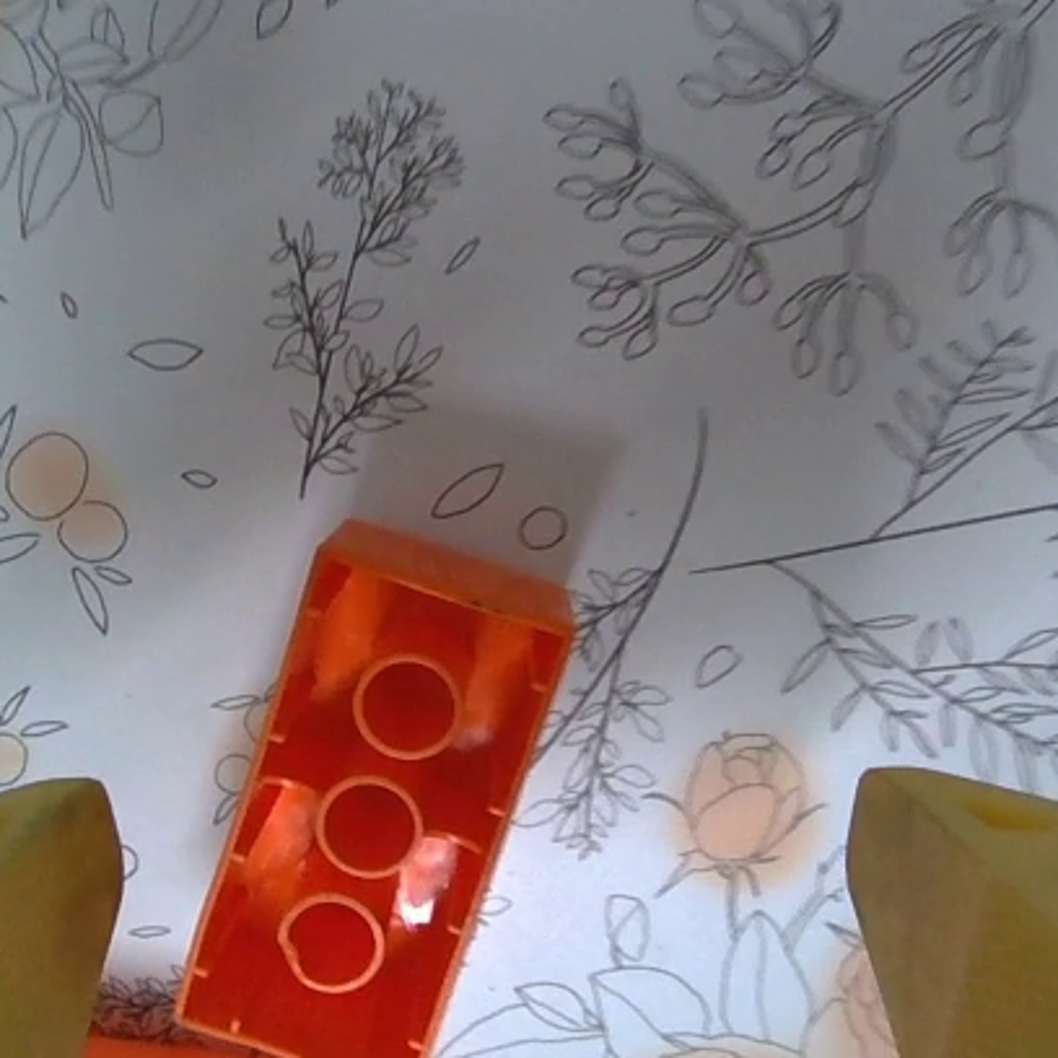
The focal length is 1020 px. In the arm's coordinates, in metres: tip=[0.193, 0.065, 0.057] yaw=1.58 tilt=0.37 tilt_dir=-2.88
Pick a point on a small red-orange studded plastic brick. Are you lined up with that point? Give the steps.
Small red-orange studded plastic brick: pixel (426, 654)
Spot straight below the gripper: (504, 712)
Offset right in the picture ≈ -0.010 m
Offset up in the picture ≈ 0.006 m
Picture right, in the arm's axes = (cos(yaw), sin(yaw)) = (cos(1.58), sin(1.58)) = (-0.009, 1.000)
Picture up, in the arm's axes = (-sin(yaw), cos(yaw)) = (-1.000, -0.009)
Move = offset right * picture right + offset up * picture up = -0.010 * (-0.009, 1.000) + 0.006 * (-1.000, -0.009) = (-0.006, -0.010) m
New position = tip + move = (0.193, 0.065) + (-0.006, -0.010) = (0.187, 0.055) m
Length of the move = sqrt((-0.006)^2 + (-0.010)^2) = 0.012 m
Lined up (within 0.02 m)? 0.012 < 0.02, so yes
